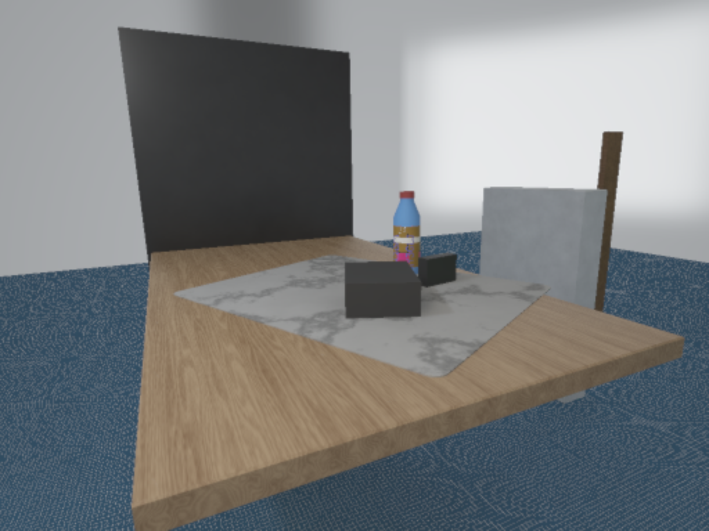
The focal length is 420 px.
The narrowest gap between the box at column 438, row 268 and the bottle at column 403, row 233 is 6.0 cm.
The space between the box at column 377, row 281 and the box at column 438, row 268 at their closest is 3.6 cm.
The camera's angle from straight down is 77°.
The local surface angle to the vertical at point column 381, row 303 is 0°.
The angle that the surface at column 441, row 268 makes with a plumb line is 0°.
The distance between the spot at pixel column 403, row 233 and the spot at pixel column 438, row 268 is 10.8 cm.
